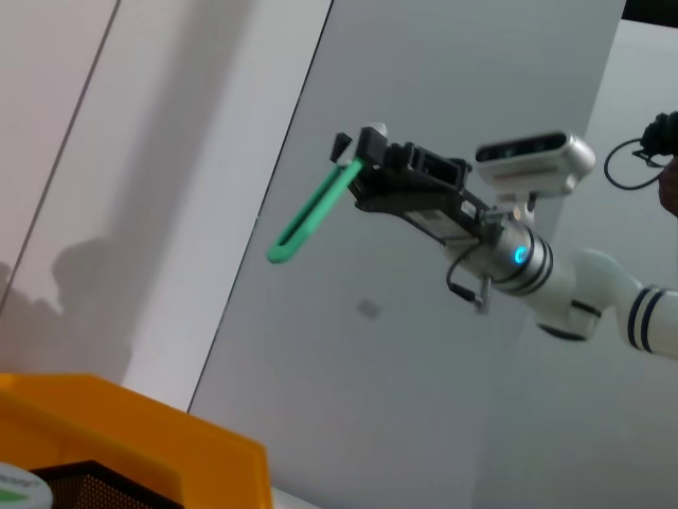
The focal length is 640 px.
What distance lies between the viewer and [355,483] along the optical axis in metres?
0.85

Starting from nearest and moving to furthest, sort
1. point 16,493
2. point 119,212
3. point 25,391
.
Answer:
point 16,493 → point 25,391 → point 119,212

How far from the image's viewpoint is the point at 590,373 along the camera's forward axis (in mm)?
2634

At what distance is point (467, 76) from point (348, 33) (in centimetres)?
19.3

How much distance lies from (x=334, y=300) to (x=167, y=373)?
0.24m

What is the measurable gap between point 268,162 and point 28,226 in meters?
0.44

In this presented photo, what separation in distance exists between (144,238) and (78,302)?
0.342 ft

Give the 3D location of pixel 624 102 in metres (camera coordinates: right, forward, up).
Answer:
(1.251, 2.790, 0.666)

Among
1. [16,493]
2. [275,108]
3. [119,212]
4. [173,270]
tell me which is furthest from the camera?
[275,108]

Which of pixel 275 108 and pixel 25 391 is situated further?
pixel 275 108

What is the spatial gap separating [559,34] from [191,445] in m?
0.73

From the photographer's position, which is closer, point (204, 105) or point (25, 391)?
point (25, 391)

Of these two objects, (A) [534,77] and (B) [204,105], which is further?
(A) [534,77]

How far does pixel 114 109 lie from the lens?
0.60 m

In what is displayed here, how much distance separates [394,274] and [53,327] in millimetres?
450

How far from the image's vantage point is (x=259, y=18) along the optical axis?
79.2 cm

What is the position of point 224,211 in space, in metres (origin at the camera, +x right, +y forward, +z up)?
(-0.142, 0.849, 0.061)

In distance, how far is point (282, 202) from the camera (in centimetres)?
94.7

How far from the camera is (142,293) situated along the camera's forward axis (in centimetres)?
72.7

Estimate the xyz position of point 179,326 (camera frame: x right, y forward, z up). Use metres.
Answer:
(-0.195, 0.826, -0.087)

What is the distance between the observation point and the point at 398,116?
3.056 ft

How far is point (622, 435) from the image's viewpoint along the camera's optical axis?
258.6 centimetres

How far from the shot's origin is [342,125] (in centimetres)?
94.8
